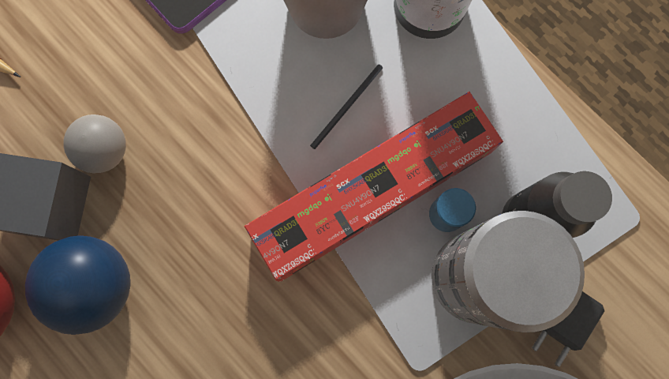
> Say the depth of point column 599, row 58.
1443 millimetres or so.
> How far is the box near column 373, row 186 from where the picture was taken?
Its depth is about 428 millimetres.
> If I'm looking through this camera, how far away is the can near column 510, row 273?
333 millimetres or so.
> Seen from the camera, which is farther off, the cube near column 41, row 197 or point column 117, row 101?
Point column 117, row 101 is deeper.
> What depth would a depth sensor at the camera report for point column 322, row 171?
Its depth is about 468 millimetres.
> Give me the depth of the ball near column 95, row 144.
It's roughly 432 millimetres from the lens.
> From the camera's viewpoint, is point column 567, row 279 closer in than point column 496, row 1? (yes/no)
Yes
